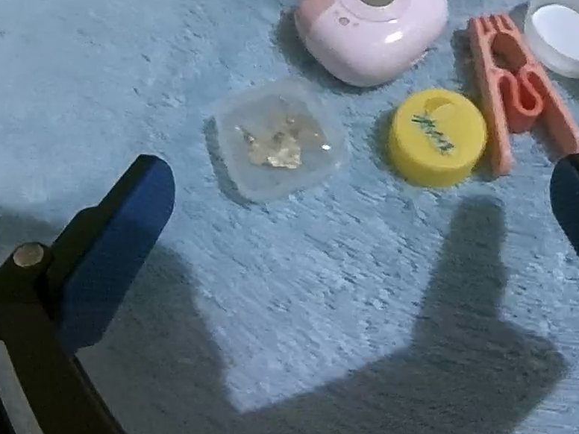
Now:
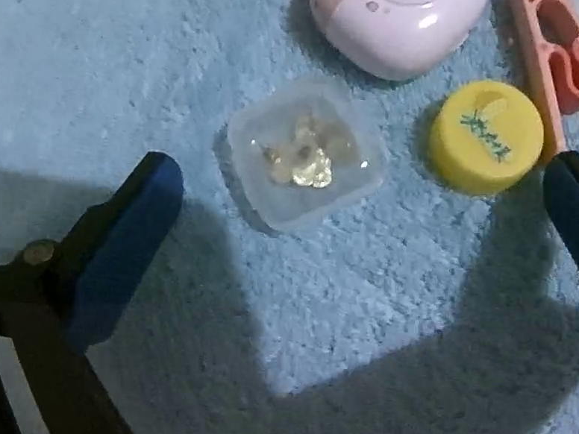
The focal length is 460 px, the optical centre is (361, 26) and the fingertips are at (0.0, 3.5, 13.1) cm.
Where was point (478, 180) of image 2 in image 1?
[423, 169]
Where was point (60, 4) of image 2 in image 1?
[79, 7]
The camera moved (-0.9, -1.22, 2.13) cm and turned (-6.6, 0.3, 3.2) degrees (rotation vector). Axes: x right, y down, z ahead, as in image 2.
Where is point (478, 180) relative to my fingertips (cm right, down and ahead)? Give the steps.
Same point in image 1: (423, 169)
Lens distortion: noticeable, but triangulation still works here
Without the rotation = (423, 169) rotated by (6.6, -0.3, -3.2) degrees = (425, 109)
Shift in y = 109 - 180 = -71 px
Pixels from centre = 109 - 26 = 83 px
Depth = (focal length × move down - pixels from centre × move ahead) / shift = (460 × (-1.22) - 83 × 2.13) / (-71) = (-561.2 - 176.79) / (-71) = -737.99 / (-71) = 10.4 cm
Right of the camera ≈ 2.8 cm
Down from the camera ≈ 3.7 cm
Offset = (right, down, depth) - fingertips = (2.8, 3.7, 10.4) - (0.0, 3.5, 13.1) = (2.8, 0.2, -2.7) cm
Between the fingers? maybe
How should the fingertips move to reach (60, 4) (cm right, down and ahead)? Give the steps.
Same point in image 1: (79, 7)
Lens distortion: too large to triangulate
Estimated depth ≈ 14.4 cm
Right of the camera ≈ -11.2 cm
Down from the camera ≈ -0.8 cm
Offset = (right, down, depth) - fingertips = (-11.2, -0.8, 14.4) - (0.0, 3.5, 13.1) = (-11.2, -4.3, 1.3) cm
Between the fingers? no
